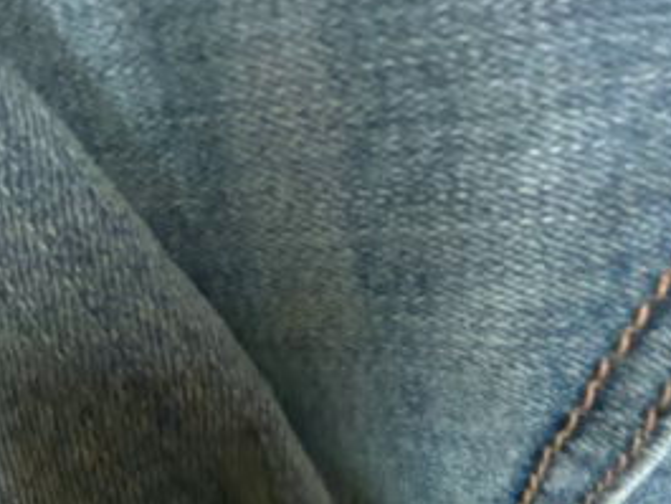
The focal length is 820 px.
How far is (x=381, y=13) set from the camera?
0.073 m

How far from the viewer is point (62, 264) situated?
0.220 feet

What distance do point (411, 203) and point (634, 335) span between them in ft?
0.084

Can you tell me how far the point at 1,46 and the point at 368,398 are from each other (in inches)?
1.95

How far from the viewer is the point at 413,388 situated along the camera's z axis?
8.5cm

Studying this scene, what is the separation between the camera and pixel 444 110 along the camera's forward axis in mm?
75

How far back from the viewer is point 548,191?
0.256ft

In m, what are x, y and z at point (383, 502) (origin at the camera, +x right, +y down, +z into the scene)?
(0.005, 0.028, 0.092)

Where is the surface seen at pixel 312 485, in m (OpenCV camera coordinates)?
(-0.002, 0.022, 0.077)

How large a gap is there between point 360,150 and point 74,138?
0.027 metres

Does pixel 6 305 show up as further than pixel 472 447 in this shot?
No

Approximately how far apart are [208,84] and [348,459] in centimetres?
4.2

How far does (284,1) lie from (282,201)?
0.018 meters

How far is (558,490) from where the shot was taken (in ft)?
0.291

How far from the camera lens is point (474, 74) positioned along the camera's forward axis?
75 millimetres

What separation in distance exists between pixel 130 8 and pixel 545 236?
0.043 m

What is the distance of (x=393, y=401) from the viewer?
86 mm

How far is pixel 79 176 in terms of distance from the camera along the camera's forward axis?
69 millimetres

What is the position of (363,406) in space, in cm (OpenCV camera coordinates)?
(0.3, 1.6, 8.7)
